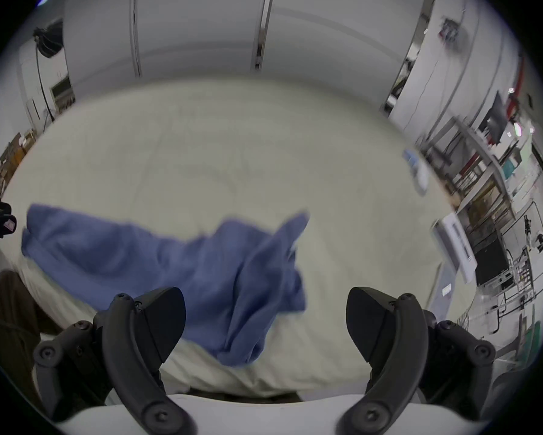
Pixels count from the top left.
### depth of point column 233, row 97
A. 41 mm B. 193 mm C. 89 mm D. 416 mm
D

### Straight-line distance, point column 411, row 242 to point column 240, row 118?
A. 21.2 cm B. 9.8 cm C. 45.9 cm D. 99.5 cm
C

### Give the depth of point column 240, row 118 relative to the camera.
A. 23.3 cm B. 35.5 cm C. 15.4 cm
B

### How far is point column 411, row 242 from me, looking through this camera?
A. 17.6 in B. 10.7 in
B

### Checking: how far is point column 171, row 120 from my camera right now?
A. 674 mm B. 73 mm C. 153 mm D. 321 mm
D

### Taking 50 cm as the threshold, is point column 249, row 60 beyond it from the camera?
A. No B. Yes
B

